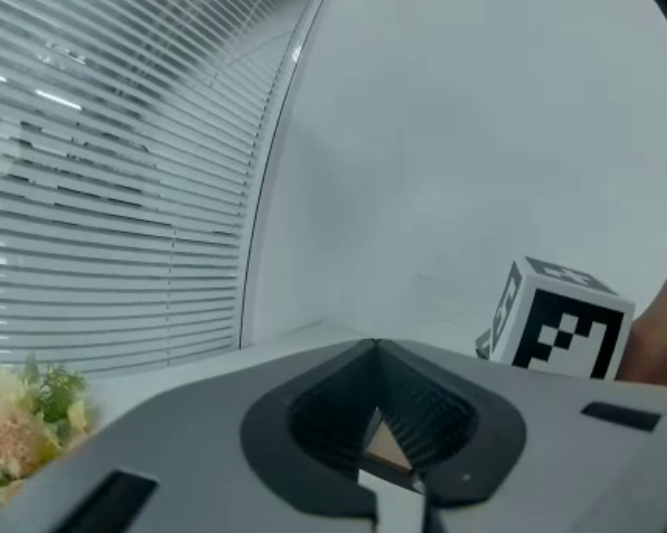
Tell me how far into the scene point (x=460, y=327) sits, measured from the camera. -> 59.3 cm
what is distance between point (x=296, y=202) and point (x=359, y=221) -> 22.1 cm
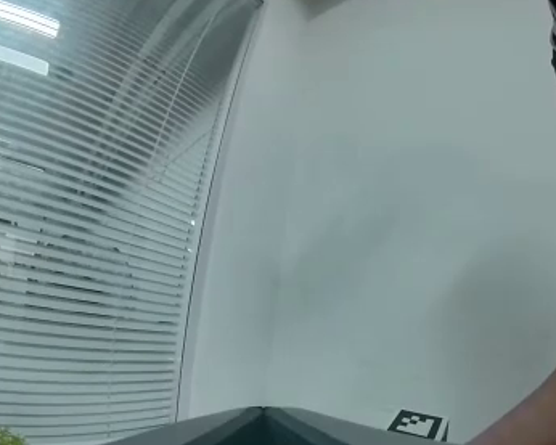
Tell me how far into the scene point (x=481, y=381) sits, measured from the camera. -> 36.1 cm
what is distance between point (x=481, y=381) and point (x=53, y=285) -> 91.0 cm
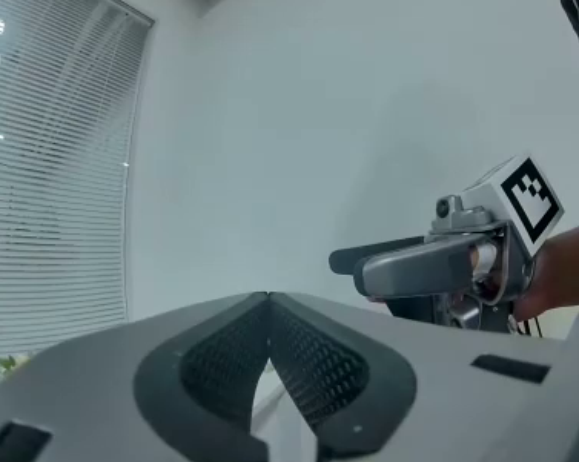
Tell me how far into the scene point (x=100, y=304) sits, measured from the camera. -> 78.7 cm
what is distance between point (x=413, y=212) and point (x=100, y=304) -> 120.5 cm
